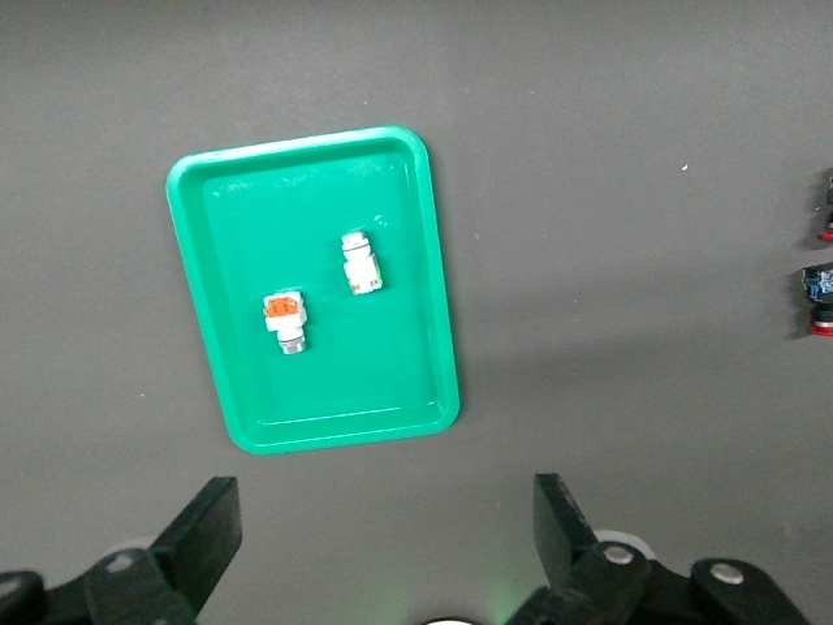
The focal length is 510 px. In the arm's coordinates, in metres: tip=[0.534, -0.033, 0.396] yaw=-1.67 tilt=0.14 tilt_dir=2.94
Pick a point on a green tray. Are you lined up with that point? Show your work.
Green tray: pixel (262, 214)
Spot straight below the gripper: (415, 292)
Offset right in the picture ≈ -0.160 m
Offset up in the picture ≈ 0.088 m
Picture right, in the arm's axes = (cos(yaw), sin(yaw)) = (cos(-1.67), sin(-1.67)) = (-0.099, -0.995)
Picture up, in the arm's axes = (-sin(yaw), cos(yaw)) = (0.995, -0.099)
Move = offset right · picture right + offset up · picture up = -0.160 · (-0.099, -0.995) + 0.088 · (0.995, -0.099) = (0.103, 0.150) m
New position = tip + move = (0.534, -0.033) + (0.103, 0.150) = (0.637, 0.117) m
Length of the move = √(0.103² + 0.150²) = 0.182 m
Lined up (within 0.02 m)? 0.182 ≥ 0.02, so no
